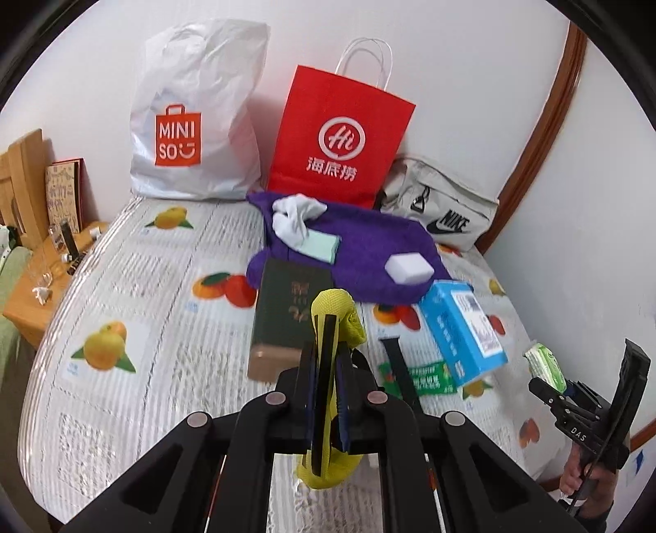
point 216,362 depth estimate: 0.236 metres
dist point 520,218 to point 414,162: 0.476 metres
point 444,274 observed depth: 0.436 metres
farther item, point 414,162 vs point 520,218: Point 520,218
straight-line distance point 469,405 to point 117,210: 0.909 metres
deeper object, point 117,210 vs point 472,414: Point 117,210
